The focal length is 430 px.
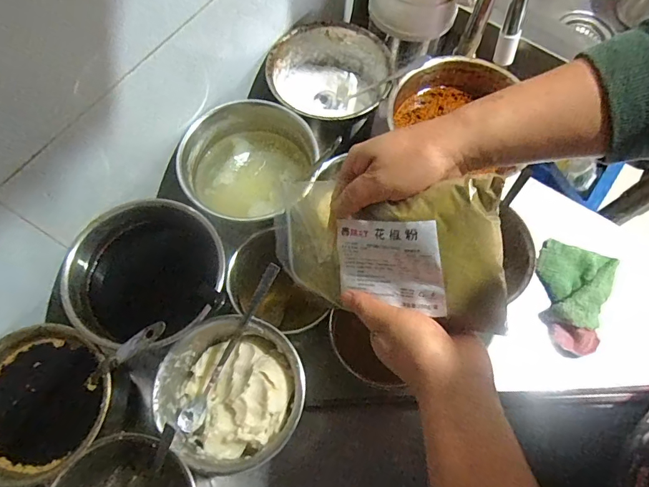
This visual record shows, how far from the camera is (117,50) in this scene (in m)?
0.367

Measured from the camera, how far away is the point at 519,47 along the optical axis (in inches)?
22.94

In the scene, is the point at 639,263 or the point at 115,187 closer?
the point at 115,187

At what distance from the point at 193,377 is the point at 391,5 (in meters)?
0.499

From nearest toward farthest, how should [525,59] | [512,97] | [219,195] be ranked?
[512,97] < [219,195] < [525,59]

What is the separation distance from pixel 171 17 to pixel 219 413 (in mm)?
378

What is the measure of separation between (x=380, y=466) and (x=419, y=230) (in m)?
0.295

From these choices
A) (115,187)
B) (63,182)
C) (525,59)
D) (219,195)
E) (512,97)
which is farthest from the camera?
(525,59)

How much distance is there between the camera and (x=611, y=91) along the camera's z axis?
30.4 cm

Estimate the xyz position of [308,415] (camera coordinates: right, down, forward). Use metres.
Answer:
(-0.018, 0.197, 0.490)

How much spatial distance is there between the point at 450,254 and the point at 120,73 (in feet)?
1.056

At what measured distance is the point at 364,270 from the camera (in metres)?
0.379

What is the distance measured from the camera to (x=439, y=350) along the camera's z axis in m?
0.312

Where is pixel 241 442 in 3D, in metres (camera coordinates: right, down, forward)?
(-0.080, 0.192, 0.413)

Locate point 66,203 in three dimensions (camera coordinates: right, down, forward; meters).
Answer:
(-0.244, -0.038, 0.405)

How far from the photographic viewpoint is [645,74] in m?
0.293

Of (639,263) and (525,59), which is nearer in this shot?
(525,59)

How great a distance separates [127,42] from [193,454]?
0.368m

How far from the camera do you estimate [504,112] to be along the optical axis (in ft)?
1.047

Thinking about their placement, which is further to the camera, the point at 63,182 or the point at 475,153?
the point at 63,182

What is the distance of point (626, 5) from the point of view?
2.812 feet

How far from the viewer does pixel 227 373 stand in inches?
17.77

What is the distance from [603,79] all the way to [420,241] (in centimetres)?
17.2
